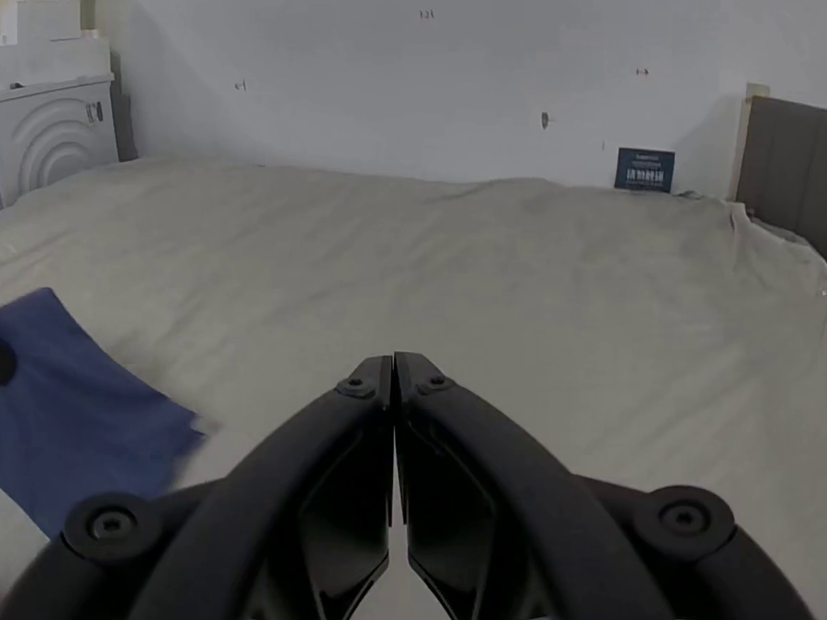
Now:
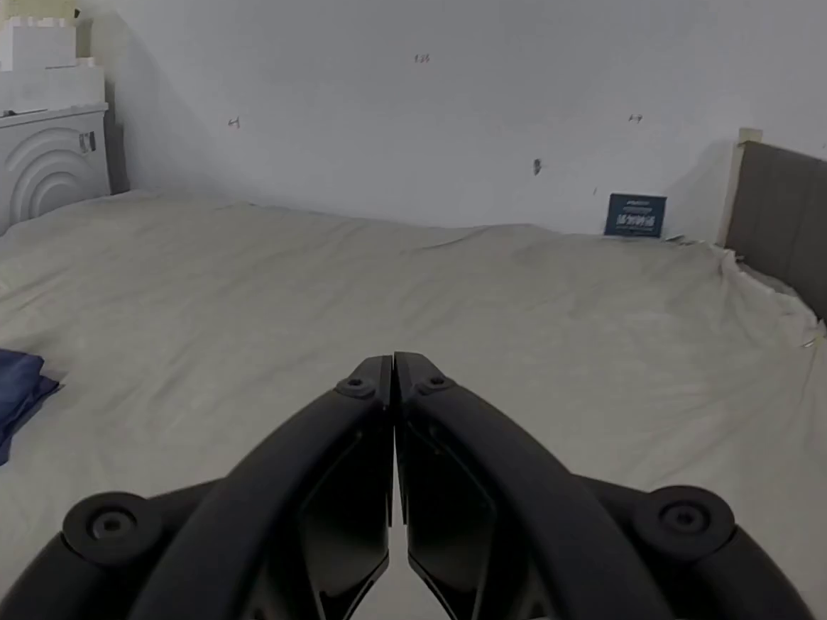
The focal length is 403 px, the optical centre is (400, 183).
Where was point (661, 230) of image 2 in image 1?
[670, 184]
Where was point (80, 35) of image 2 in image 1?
[84, 9]
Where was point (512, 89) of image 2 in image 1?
[518, 42]
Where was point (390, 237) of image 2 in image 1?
[398, 191]
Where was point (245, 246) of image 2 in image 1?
[253, 201]
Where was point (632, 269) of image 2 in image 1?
[641, 218]
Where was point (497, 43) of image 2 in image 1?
out of view
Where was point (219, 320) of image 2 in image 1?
[227, 267]
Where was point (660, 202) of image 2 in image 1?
[669, 157]
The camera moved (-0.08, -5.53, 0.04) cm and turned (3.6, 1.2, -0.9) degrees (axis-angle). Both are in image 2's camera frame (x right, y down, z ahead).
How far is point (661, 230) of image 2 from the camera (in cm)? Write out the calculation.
Same point in image 1: (670, 184)
Lens distortion: too large to triangulate
Depth by eye ~ 102.3 cm
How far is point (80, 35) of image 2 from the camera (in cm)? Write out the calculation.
Same point in image 1: (84, 9)
Lens distortion: too large to triangulate
Depth by eye ~ 143.5 cm
